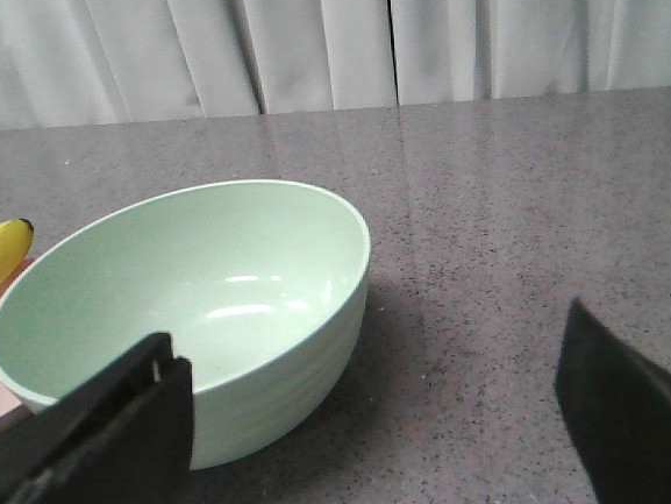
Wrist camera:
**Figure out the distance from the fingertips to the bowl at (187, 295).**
Approximately 30.6 centimetres.

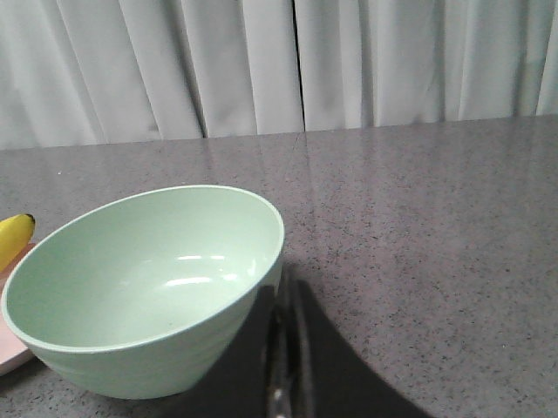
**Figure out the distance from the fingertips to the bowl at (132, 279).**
Approximately 31.0 centimetres.

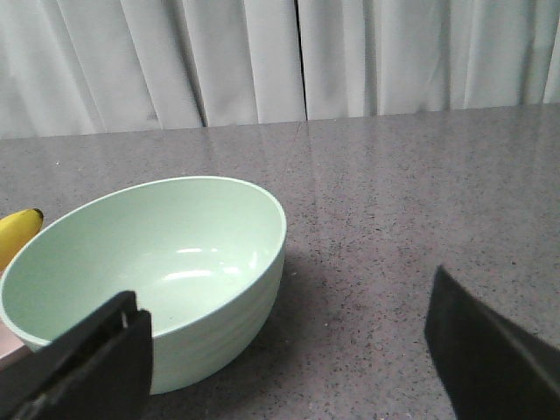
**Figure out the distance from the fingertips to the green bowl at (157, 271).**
Approximately 30.3 centimetres.

